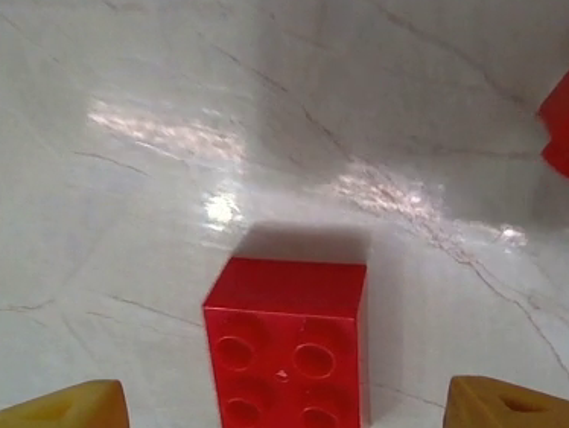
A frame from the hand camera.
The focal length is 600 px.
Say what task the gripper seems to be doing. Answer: Picking up a toy brick
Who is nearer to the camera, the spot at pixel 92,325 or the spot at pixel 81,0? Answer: the spot at pixel 81,0
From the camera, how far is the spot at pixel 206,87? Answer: 12.0 cm
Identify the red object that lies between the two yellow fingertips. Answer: It is a red toy building brick with studs.
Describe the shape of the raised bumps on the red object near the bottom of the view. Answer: The raised bumps are round.
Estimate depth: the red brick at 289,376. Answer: 12.4 cm
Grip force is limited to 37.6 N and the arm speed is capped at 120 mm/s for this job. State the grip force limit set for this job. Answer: The grip force limit is 37.6 N.
